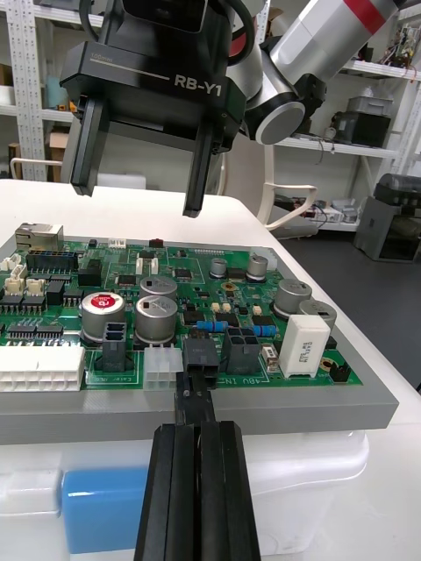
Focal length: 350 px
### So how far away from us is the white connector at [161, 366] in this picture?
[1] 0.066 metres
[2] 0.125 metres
2

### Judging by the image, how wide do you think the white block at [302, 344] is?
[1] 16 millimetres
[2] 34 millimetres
1

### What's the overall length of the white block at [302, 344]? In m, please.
0.026 metres

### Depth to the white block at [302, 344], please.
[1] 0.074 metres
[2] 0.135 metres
2

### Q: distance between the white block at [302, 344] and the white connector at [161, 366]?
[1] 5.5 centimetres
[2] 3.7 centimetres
1

